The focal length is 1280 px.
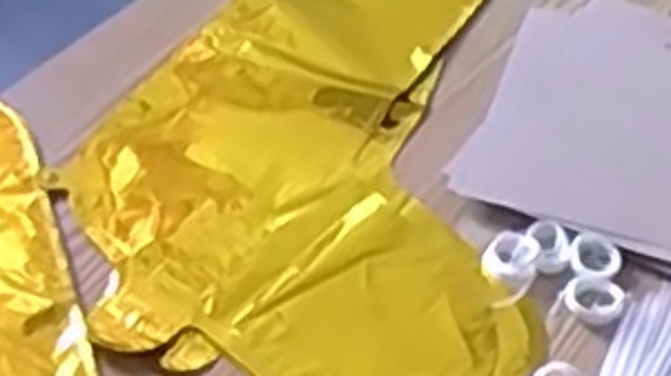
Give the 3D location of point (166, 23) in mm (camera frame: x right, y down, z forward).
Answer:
(-99, -97, 755)

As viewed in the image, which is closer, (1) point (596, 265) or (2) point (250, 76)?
(1) point (596, 265)

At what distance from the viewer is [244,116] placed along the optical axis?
2.312 feet

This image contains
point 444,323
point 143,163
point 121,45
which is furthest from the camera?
point 121,45

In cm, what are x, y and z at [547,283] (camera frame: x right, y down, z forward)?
(10.3, 4.6, 61.6)

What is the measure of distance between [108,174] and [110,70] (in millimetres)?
90

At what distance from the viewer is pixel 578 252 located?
0.627 meters

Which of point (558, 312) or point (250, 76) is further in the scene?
point (250, 76)

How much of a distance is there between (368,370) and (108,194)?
0.567ft

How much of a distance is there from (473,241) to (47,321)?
20.8cm

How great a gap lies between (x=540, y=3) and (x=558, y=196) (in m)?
0.171

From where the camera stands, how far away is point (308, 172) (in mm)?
673

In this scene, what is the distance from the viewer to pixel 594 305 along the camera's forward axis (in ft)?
1.988

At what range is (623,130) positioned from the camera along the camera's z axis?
0.675m

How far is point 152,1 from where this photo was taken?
0.766m

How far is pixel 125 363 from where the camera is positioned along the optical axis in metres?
0.593

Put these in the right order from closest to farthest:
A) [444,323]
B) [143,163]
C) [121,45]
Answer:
[444,323] → [143,163] → [121,45]

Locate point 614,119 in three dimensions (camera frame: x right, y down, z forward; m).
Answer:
(0.150, -0.037, 0.681)

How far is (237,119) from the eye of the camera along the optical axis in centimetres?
70.3

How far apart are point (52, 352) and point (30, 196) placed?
0.361 ft

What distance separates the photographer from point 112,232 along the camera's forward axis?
643 millimetres

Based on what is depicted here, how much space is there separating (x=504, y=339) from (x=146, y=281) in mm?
174

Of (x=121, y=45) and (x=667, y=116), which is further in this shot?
(x=121, y=45)
